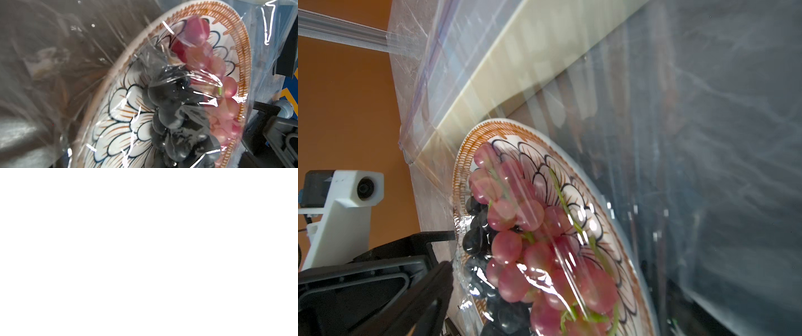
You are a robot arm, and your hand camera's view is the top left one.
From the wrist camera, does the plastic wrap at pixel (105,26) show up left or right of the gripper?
left
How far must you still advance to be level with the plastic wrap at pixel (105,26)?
4.5cm
